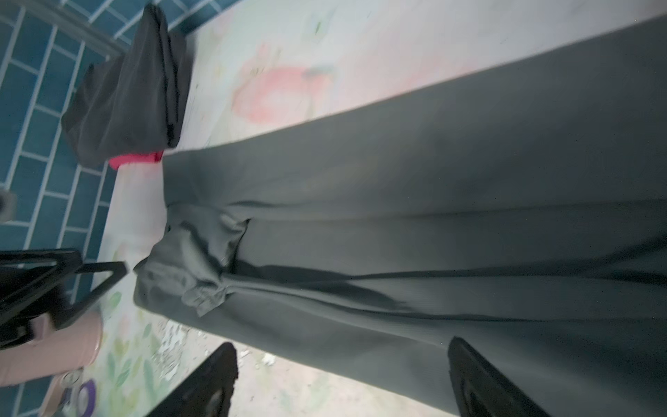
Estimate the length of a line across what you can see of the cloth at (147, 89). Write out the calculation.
Actual size ≈ 30.5 cm
Edge pixels: (80, 162), (185, 49)
Apparent size = √((185 - 80)² + (162 - 49)²) = 154 px
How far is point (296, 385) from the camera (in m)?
0.219
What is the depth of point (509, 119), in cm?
17.1
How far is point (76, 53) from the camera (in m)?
0.514
